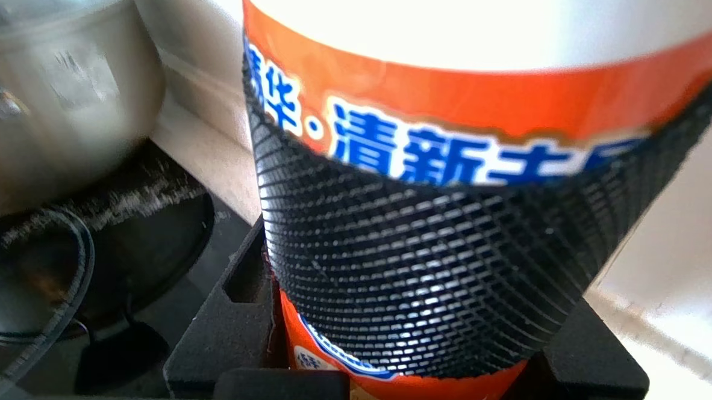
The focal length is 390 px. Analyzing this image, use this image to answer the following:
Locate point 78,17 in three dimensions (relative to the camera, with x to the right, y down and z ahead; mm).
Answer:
(-174, -114, 241)

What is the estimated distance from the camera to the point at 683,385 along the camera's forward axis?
0.606 feet

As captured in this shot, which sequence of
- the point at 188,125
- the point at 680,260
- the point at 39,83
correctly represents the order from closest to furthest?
the point at 680,260, the point at 39,83, the point at 188,125

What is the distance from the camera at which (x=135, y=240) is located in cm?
26.0

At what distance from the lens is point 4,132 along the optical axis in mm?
240

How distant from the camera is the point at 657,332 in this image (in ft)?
0.626

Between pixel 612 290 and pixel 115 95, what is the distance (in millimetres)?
338

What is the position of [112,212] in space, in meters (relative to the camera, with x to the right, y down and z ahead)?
(-0.178, 0.009, 0.281)

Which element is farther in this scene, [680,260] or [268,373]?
[680,260]

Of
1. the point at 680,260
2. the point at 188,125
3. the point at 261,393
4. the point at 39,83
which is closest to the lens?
the point at 261,393

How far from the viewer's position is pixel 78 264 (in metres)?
0.245

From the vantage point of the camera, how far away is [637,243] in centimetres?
18.2

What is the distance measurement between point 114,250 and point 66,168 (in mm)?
77

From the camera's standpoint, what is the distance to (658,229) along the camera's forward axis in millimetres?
172

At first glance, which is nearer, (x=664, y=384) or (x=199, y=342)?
(x=199, y=342)

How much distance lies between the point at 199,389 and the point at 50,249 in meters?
0.251

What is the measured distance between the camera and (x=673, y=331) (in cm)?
18.5

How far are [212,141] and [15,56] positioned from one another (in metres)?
0.145

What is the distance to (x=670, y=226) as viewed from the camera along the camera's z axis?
0.168 m

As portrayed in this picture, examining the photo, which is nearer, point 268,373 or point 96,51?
point 268,373

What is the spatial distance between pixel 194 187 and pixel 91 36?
0.389ft

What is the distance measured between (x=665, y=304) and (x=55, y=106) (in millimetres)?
364

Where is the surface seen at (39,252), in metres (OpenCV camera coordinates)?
(-0.210, 0.035, 0.252)
